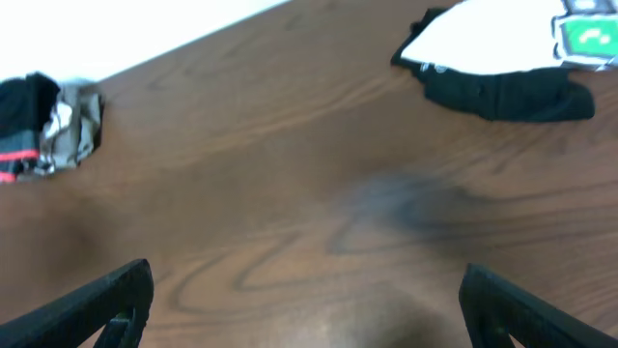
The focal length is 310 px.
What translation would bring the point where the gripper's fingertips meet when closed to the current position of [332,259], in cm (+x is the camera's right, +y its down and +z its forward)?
(3.3, 7.3, 29.6)

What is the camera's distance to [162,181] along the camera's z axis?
54.2cm

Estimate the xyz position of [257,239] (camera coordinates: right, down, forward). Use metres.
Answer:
(-0.068, 0.092, 0.435)

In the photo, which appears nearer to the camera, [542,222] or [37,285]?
[542,222]

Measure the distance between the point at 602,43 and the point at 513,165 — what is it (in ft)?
0.560

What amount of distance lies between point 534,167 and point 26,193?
2.925 ft

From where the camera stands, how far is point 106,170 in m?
0.599

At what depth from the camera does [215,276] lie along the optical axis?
0.427 metres

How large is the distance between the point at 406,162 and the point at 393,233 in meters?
0.099

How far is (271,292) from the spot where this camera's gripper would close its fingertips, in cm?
32.4

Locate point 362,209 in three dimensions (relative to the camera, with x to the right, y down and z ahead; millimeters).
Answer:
(74, 48, 410)

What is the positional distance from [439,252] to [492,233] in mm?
62

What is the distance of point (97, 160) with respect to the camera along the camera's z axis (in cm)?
62.2

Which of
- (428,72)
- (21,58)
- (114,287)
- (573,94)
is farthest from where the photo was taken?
(21,58)

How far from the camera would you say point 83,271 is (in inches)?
19.72

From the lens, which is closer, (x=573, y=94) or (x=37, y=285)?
(x=573, y=94)

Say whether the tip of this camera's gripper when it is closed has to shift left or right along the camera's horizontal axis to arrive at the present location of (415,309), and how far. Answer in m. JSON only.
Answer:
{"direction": "right", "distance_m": 0.119}

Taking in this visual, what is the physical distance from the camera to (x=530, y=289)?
0.315 m

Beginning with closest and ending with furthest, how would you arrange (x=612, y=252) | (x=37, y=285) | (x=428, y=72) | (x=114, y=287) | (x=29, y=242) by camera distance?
(x=114, y=287) → (x=612, y=252) → (x=428, y=72) → (x=37, y=285) → (x=29, y=242)

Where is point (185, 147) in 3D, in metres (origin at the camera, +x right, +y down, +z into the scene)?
(-0.217, -0.045, 0.564)

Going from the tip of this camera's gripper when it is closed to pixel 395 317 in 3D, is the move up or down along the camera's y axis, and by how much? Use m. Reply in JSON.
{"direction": "down", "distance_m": 0.124}

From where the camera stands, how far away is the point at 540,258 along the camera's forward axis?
325 mm

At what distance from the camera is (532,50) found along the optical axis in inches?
14.79

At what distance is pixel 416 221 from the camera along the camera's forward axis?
1.252ft

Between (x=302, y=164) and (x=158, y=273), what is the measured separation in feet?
0.867

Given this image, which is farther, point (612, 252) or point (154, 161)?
point (154, 161)

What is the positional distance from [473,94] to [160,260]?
0.492 metres
